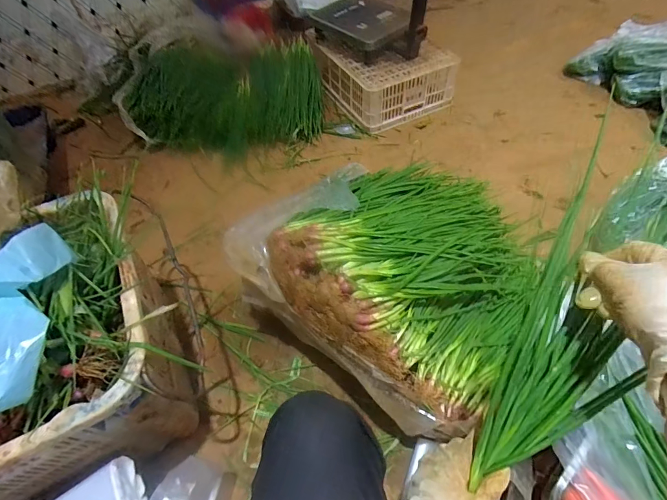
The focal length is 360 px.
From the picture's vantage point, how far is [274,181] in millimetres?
1216

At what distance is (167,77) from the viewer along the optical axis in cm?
135.7

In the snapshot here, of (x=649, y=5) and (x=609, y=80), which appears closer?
(x=609, y=80)

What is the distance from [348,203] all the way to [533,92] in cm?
116.9

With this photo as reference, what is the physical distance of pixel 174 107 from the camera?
1.326 m

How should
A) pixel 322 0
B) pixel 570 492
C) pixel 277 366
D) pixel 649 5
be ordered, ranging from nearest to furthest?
1. pixel 570 492
2. pixel 277 366
3. pixel 322 0
4. pixel 649 5

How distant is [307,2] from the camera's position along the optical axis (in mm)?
1650

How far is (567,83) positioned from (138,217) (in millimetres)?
1681

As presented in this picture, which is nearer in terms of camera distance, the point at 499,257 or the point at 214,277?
the point at 499,257

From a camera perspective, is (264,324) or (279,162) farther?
(279,162)

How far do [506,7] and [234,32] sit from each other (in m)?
1.348

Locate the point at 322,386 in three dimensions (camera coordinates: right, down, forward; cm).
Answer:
(-2.4, 31.3, 82.8)

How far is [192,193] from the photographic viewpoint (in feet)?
4.031

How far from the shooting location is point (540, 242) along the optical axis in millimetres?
1029

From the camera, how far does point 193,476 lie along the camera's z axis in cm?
61.3

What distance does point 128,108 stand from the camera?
1.309m

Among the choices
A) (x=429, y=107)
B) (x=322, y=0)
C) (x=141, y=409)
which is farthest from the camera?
(x=322, y=0)

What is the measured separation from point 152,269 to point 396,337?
2.377 feet

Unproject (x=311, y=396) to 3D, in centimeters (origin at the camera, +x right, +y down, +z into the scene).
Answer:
(-2.6, 16.7, 41.5)

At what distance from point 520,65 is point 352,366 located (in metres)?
1.527

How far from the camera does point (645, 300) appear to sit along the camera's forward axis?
0.258 meters

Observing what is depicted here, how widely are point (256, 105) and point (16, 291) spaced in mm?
1024

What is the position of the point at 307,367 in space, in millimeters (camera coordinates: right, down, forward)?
(-61, 273, 842)
